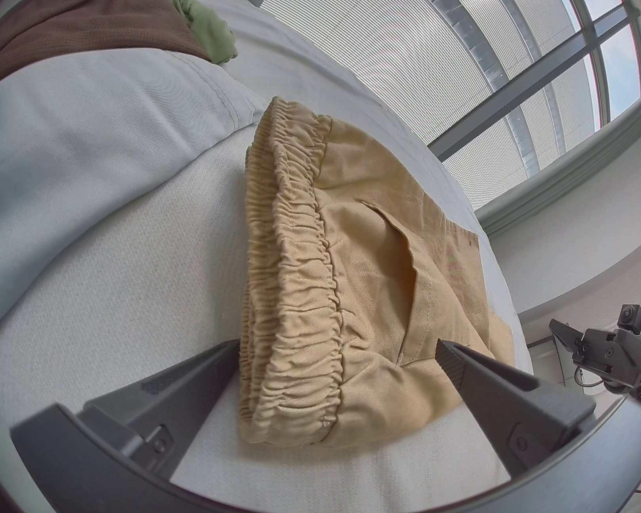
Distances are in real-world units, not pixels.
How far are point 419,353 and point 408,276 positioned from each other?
47 mm

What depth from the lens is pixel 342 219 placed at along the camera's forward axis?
0.107m

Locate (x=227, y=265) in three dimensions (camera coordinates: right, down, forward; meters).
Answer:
(-0.046, 0.005, 0.099)

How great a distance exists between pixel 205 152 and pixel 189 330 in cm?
10.4

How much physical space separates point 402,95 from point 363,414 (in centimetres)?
136.7

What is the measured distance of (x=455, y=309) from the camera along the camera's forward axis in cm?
13.8

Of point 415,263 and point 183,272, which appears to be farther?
point 415,263

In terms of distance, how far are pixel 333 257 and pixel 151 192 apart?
0.099 meters

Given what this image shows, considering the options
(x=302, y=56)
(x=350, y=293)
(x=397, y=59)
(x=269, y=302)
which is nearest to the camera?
(x=269, y=302)

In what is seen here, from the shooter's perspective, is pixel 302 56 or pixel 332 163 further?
pixel 302 56

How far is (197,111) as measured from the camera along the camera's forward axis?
0.097 metres

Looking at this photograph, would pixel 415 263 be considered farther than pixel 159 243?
Yes

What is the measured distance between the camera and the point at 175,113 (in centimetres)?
8.5

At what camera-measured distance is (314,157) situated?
0.311 ft

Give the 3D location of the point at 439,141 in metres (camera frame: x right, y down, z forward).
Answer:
(0.788, -0.766, 1.117)

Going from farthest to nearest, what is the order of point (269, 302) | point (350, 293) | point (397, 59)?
point (397, 59), point (350, 293), point (269, 302)

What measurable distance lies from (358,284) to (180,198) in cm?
10.4

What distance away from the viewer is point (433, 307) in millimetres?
112

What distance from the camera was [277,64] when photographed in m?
0.243

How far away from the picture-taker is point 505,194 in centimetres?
125.1

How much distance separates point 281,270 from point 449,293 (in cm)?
13.1

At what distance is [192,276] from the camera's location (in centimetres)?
8.6

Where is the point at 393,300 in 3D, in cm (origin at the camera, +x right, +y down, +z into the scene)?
(4.0, 2.4, 10.8)
